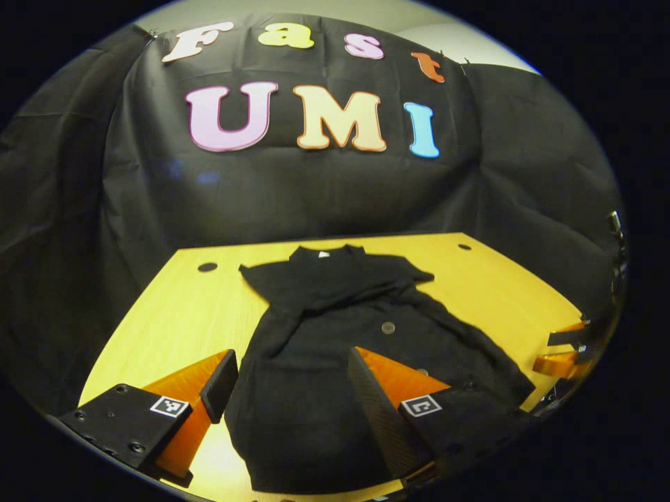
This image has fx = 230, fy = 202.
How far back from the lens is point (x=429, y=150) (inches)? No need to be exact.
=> About 30 inches.
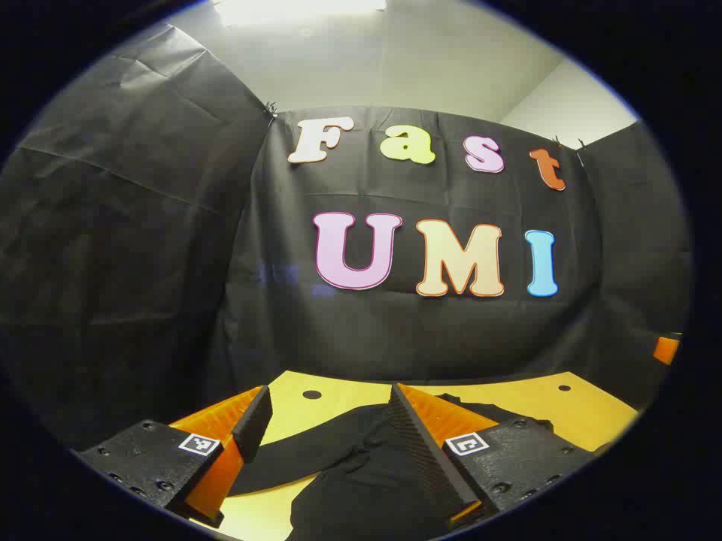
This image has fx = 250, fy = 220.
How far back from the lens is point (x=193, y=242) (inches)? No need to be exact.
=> About 24 inches.
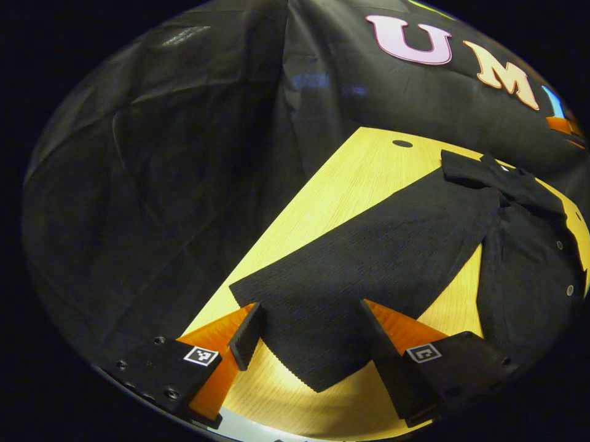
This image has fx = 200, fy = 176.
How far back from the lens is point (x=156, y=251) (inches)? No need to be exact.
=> About 12 inches.
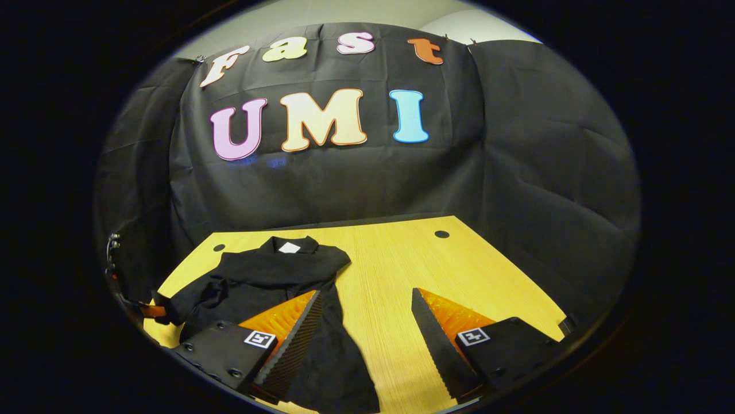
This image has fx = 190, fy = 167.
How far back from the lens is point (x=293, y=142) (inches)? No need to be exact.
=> About 26 inches.
